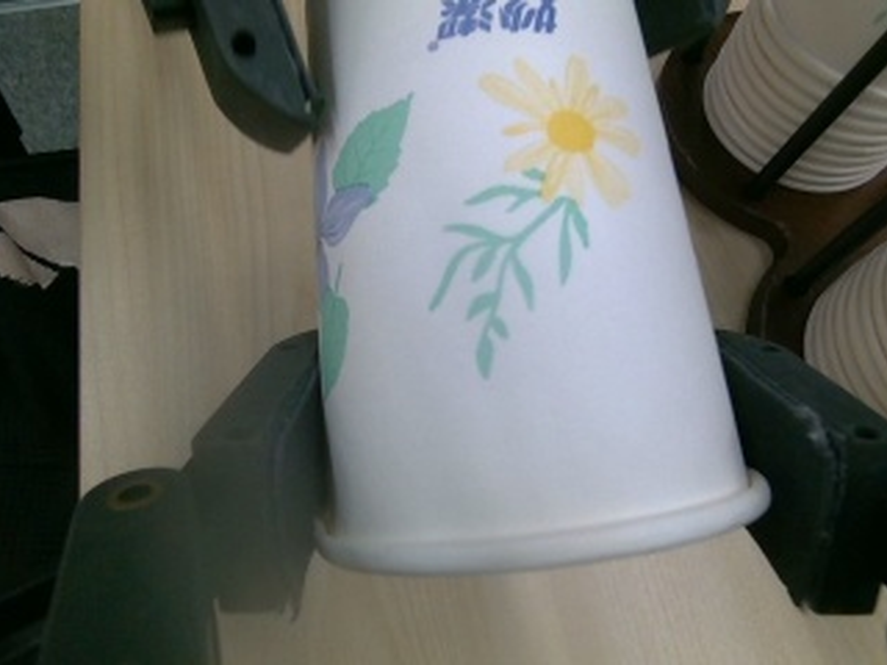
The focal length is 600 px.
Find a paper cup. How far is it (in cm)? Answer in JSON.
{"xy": [533, 447], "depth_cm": 5.3}
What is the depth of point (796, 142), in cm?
18.6
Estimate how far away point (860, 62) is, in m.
0.158
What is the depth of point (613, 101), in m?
0.065
